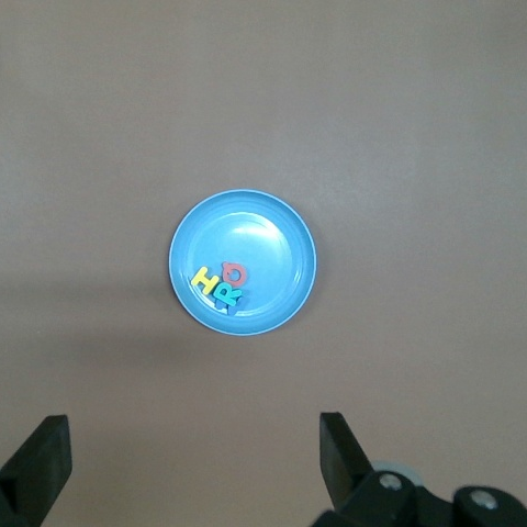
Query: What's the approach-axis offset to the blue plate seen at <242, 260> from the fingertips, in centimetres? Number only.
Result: 43.0
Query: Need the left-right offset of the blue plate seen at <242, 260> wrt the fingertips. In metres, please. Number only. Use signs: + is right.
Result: 0.040
